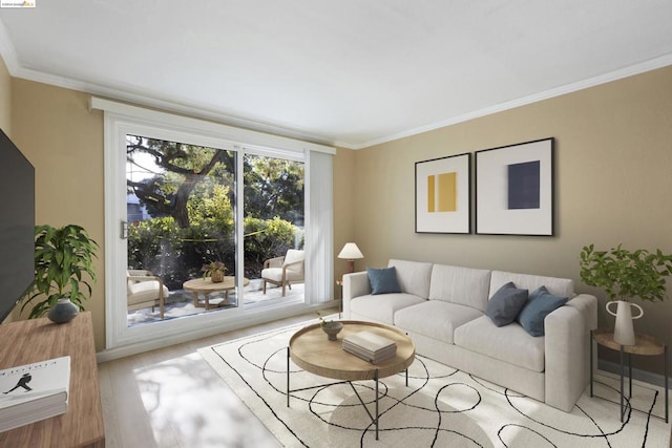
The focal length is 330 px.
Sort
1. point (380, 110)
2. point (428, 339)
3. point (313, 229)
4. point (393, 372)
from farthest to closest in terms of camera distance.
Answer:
point (313, 229), point (380, 110), point (428, 339), point (393, 372)

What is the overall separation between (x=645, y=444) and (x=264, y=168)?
14.0ft

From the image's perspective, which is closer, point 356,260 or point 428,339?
point 428,339

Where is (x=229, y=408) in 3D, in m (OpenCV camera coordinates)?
(-0.76, 1.32, 2.35)

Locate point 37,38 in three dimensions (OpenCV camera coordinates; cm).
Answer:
(-208, -129, 229)

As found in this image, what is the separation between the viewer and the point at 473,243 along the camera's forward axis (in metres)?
3.81

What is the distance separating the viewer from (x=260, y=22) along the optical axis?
2113mm

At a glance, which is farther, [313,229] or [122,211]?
[313,229]

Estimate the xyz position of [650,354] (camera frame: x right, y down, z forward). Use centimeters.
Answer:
(206, 85, 216)

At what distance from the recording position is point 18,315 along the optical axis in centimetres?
272

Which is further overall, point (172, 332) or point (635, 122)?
point (172, 332)

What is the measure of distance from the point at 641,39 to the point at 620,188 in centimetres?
114

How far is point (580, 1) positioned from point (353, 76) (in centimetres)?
158

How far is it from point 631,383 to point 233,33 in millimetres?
3840

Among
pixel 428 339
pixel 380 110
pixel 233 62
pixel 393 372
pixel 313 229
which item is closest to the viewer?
pixel 393 372

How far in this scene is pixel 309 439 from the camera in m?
2.00

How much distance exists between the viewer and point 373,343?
2.23 metres

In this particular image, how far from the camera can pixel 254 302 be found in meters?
4.36

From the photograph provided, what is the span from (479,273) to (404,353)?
1565 mm

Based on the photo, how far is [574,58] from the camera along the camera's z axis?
258 cm

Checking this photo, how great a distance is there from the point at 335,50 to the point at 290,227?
2678mm

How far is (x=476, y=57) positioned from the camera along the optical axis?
2568mm

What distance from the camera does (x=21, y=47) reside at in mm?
2414
